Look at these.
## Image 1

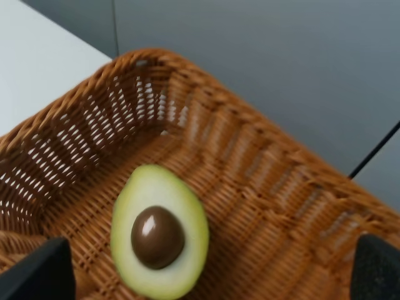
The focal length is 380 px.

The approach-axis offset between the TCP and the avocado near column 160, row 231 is 9.4 cm.
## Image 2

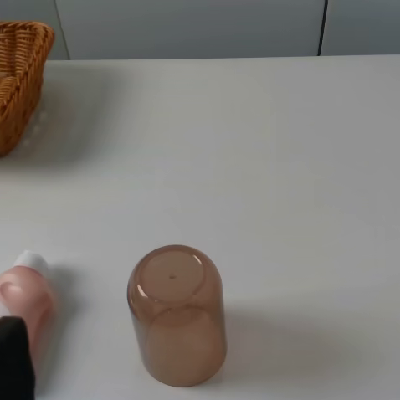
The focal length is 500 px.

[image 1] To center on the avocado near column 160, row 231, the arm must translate left.
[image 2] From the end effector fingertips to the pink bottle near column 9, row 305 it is 30.1 cm.
